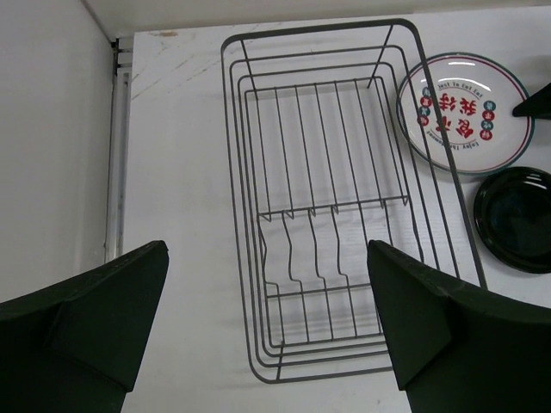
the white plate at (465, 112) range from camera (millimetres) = 513
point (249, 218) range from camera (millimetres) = 474
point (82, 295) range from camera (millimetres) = 87
